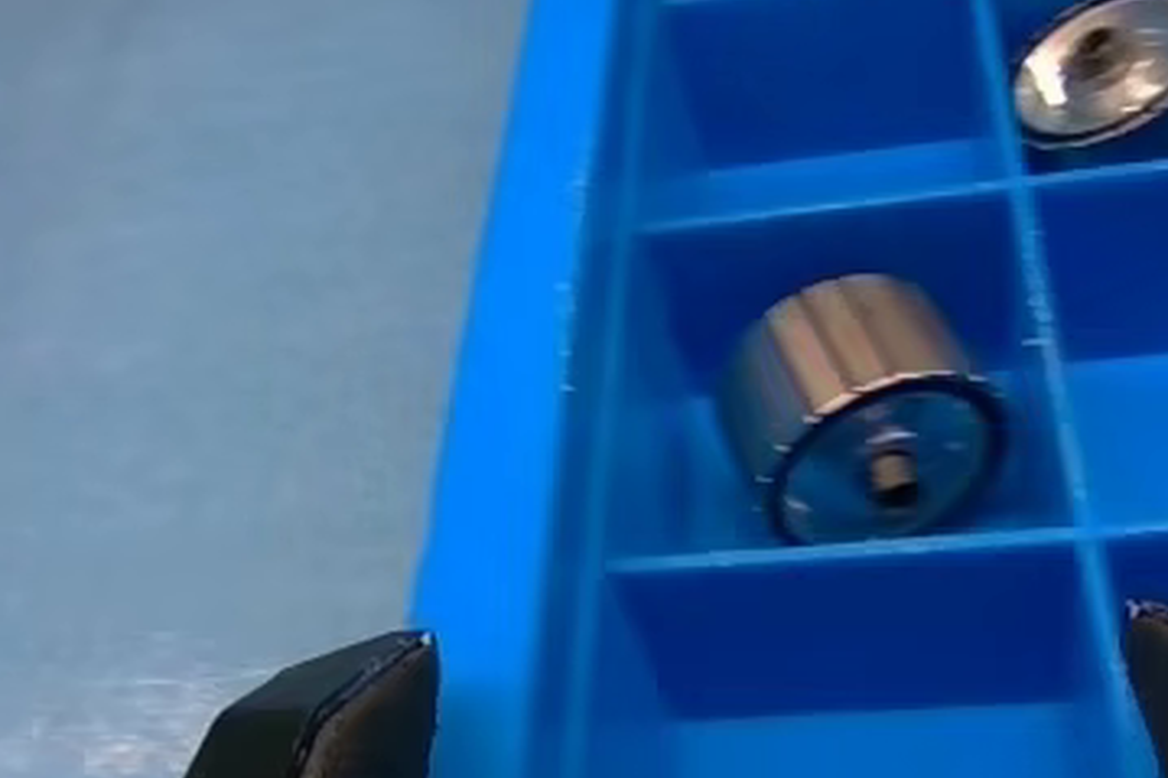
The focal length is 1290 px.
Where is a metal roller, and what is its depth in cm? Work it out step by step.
Location: (863, 424)
Endpoints: (743, 471), (967, 358)
Apparent span = sqrt((967 - 743)^2 + (471 - 358)^2) = 251 px
Actual span: about 3.1 cm
Depth = focal length * actual span / apparent span = 1290 * 3.1 / 251 = 15.9 cm
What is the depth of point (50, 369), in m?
0.257
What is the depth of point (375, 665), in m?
0.092
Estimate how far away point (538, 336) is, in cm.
14.7
